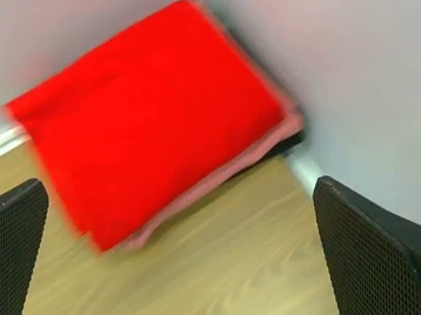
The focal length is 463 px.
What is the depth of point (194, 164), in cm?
45.6
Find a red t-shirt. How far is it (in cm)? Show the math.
Location: (152, 120)
Edges: (105, 41), (202, 196)
Span in pixels = √((202 - 105)² + (196 - 41)²) = 183 px
Real span ≈ 20.0 cm
Depth = focal length · real span / span in pixels = 463 · 20.0 / 183 = 50.6 cm
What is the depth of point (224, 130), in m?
0.462
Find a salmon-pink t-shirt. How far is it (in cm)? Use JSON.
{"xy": [222, 177], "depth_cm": 47.5}
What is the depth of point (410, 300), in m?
0.083
